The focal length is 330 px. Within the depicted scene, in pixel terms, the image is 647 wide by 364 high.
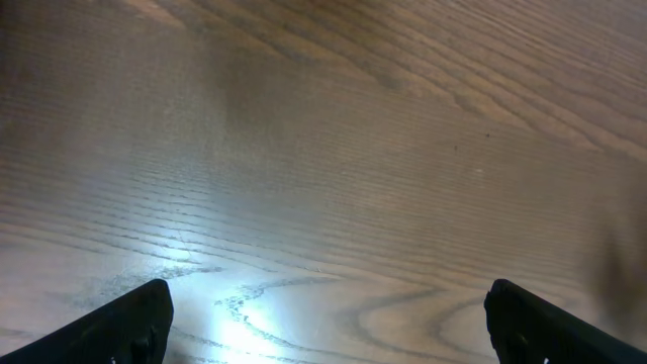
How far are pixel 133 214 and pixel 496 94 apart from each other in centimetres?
34.7

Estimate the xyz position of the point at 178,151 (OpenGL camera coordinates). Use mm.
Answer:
(-116, 25, -256)

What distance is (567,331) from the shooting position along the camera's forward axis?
66 mm

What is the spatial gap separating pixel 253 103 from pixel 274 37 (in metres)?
0.055

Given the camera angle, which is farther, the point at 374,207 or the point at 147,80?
the point at 374,207

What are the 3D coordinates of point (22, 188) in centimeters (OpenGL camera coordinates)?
(-21.7, -0.4, -23.2)

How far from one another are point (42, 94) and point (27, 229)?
98mm

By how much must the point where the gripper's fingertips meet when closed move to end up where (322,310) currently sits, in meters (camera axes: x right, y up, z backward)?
(-0.002, -0.086, -0.212)

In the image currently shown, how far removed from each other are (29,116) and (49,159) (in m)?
0.031

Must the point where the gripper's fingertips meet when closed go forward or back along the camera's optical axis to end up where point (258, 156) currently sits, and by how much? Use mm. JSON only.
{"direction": "forward", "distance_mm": 178}

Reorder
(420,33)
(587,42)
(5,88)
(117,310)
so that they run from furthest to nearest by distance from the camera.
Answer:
(587,42) > (420,33) > (5,88) > (117,310)

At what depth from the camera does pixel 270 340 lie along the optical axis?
11.71 inches

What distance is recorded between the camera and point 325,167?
289 mm

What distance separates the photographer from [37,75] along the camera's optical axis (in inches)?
8.89

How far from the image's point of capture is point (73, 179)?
9.43 inches

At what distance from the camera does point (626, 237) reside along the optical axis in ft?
1.321

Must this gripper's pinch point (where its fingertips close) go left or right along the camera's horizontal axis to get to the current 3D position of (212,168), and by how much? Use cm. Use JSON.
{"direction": "left", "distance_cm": 9.1}

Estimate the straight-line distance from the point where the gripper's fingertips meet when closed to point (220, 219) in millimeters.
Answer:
196

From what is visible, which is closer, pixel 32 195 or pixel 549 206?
pixel 32 195

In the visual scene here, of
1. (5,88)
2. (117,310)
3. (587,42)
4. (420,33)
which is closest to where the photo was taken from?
(117,310)

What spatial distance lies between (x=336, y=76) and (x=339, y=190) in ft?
0.326

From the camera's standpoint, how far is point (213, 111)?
259mm

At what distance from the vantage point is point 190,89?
25.2 cm

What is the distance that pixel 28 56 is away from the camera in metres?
0.223

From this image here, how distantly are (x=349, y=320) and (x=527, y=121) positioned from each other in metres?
0.272

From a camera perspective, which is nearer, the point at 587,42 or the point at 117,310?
the point at 117,310

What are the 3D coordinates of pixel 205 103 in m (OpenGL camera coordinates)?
(-0.095, 0.062, -0.257)
